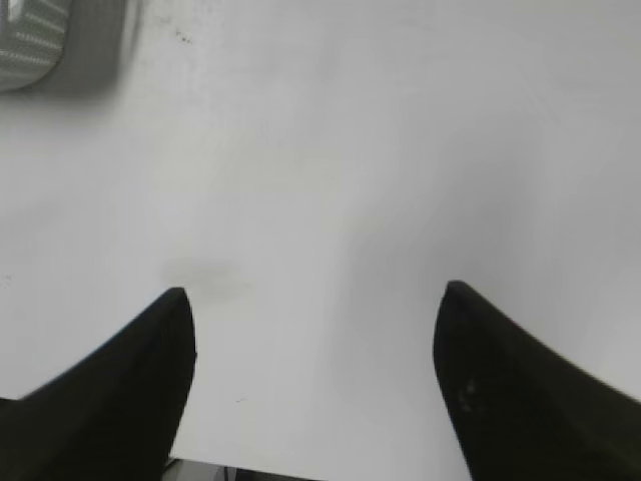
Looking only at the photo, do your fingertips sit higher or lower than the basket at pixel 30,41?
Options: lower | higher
lower
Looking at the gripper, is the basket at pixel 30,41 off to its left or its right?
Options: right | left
left
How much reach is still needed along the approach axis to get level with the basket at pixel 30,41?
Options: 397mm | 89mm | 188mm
188mm
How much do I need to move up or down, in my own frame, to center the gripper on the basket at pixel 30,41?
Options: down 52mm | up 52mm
up 52mm
